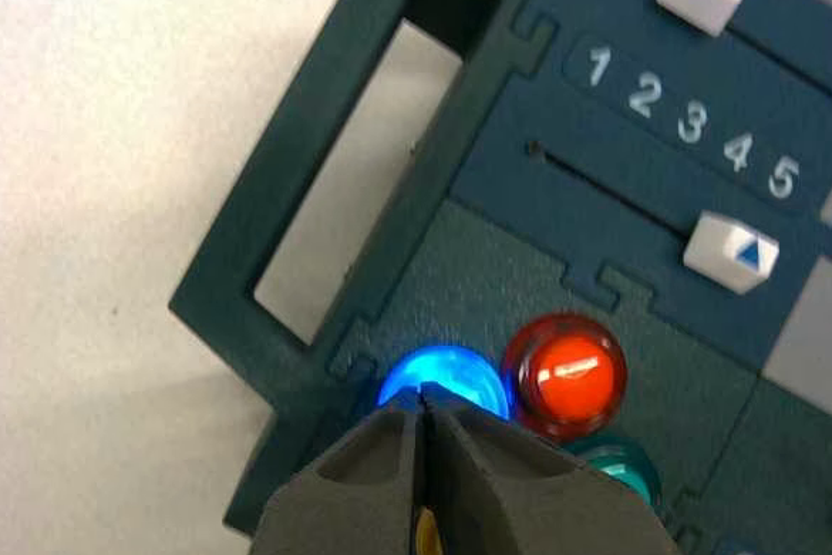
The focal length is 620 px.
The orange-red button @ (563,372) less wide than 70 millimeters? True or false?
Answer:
true
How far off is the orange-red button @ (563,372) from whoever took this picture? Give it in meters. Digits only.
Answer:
0.151
